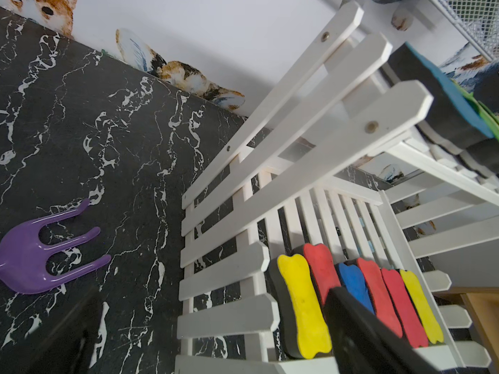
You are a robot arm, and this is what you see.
sideways offset of the purple toy rake located at (16, 265) from fingertips = 191 millimeters left.
the purple toy rake located at (16, 265) forward offset from the jaw tips along the tool axis = 100 millimeters.
